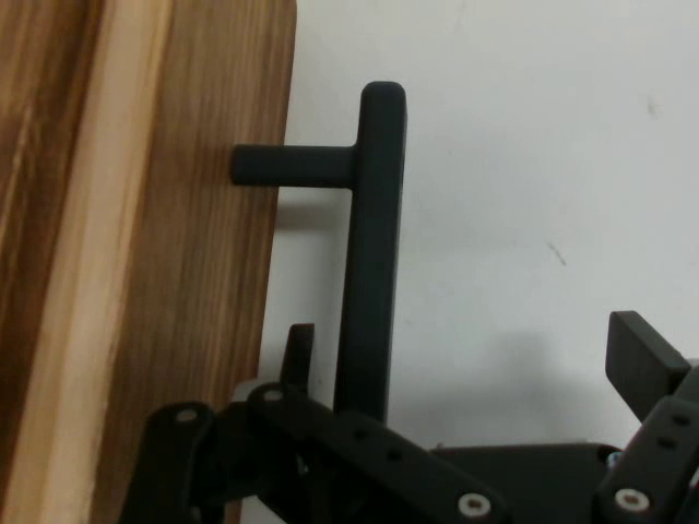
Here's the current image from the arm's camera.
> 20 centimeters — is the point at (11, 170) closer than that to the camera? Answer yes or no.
yes
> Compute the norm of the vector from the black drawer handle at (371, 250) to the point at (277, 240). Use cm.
7.6 centimeters
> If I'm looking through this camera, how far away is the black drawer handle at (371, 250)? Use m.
0.191 meters
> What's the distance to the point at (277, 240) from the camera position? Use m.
0.258 meters
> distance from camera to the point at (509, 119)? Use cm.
25.4 centimeters
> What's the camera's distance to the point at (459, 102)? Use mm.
259 millimeters
